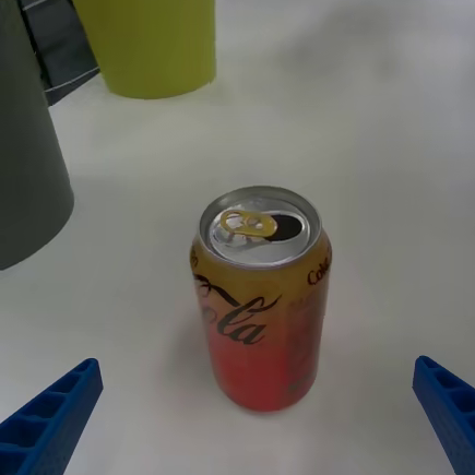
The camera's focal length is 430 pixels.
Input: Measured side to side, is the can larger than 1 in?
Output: yes
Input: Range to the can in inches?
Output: approx. 7.3 in
